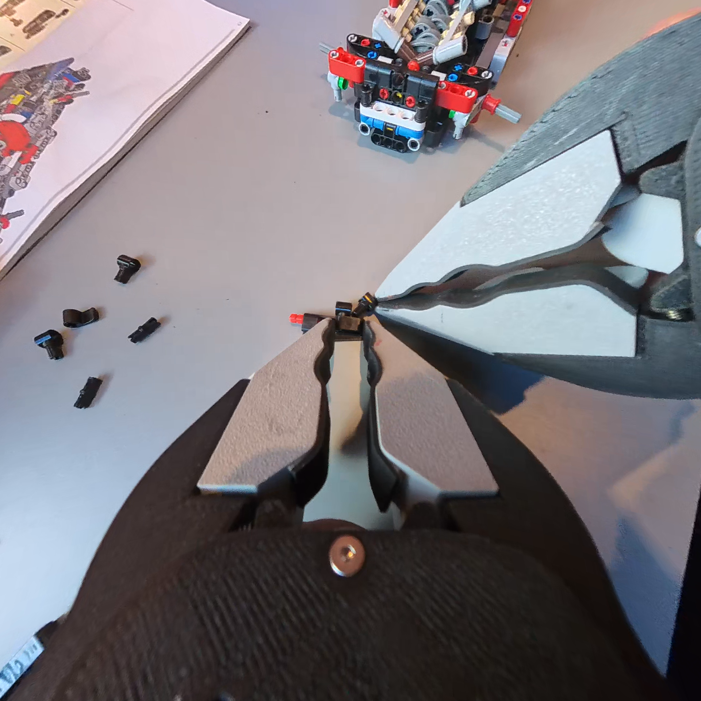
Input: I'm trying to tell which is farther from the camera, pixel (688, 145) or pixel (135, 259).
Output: Pixel (135, 259)
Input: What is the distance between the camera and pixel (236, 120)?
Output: 19.5 centimeters
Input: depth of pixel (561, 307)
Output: 9.4 centimeters
